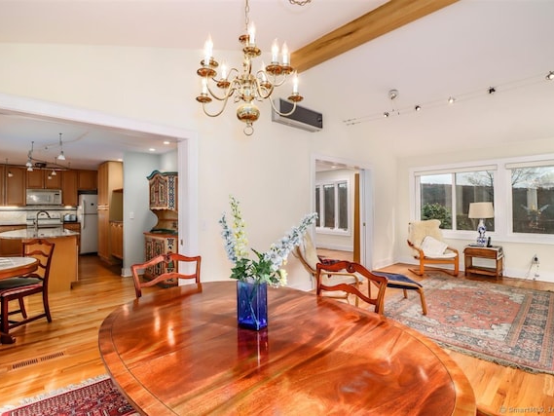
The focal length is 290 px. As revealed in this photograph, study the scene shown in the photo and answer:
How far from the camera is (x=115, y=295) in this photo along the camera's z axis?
416cm

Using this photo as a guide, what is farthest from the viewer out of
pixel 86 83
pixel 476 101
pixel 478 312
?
pixel 476 101

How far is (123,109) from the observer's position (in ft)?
8.45

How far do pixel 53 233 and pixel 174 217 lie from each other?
1887 millimetres

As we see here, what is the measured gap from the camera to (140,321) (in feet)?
4.38

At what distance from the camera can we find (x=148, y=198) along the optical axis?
563 centimetres

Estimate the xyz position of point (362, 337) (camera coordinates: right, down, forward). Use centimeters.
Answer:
(34, 52, 116)

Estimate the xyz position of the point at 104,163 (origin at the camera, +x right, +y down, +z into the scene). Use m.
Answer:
(-3.94, -1.02, 6.63)

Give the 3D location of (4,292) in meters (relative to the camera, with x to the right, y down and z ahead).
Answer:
(-2.53, 0.79, 2.68)

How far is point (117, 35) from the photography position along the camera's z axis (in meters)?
2.35

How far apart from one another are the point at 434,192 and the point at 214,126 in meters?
5.23

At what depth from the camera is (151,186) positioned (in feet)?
16.7

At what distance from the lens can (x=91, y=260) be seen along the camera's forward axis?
22.7 ft

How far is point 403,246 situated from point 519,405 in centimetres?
487

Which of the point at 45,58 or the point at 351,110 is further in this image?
the point at 351,110

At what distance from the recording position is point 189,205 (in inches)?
117

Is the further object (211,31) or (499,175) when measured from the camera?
(499,175)

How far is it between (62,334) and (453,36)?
5.05 metres

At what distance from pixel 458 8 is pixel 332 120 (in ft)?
7.34

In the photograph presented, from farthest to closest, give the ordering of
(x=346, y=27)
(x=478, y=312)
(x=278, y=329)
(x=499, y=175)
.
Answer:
1. (x=499, y=175)
2. (x=478, y=312)
3. (x=346, y=27)
4. (x=278, y=329)

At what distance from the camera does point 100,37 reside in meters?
2.32

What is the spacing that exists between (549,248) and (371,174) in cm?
317

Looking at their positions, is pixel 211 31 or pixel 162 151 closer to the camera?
pixel 211 31
